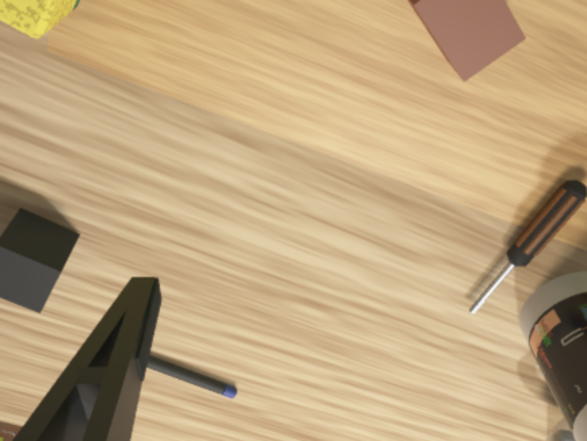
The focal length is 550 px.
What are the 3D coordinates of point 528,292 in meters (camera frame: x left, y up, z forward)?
(-0.125, -0.038, 0.296)

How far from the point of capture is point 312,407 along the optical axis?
346 millimetres

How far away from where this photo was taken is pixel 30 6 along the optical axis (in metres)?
0.171

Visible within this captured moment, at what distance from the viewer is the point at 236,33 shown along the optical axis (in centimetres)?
21.7

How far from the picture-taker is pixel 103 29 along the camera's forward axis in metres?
0.215

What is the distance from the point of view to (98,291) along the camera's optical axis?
0.288 m

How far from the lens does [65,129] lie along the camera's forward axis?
23.8 cm

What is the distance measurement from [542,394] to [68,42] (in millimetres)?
326

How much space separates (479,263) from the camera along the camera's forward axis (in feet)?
0.934

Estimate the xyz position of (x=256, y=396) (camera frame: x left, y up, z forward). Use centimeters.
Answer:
(2.3, -10.8, 33.9)

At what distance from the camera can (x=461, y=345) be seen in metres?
0.318

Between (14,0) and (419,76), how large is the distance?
5.88 inches
